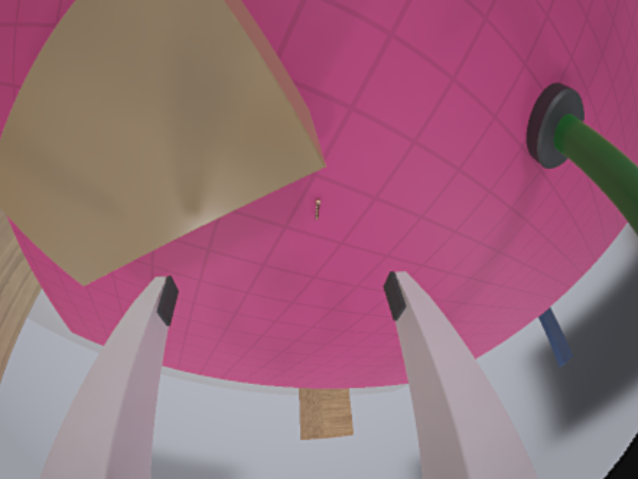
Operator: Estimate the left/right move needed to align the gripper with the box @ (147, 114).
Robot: 5.2 centimeters to the left
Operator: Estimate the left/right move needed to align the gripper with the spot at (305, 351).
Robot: 4.5 centimeters to the right
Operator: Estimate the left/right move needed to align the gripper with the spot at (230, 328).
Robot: 7.8 centimeters to the left
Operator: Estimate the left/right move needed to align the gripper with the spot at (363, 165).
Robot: 6.6 centimeters to the right
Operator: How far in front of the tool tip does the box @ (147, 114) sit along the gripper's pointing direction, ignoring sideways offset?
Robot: 2.4 centimeters
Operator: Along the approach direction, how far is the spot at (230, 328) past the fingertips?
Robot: 10.9 centimeters
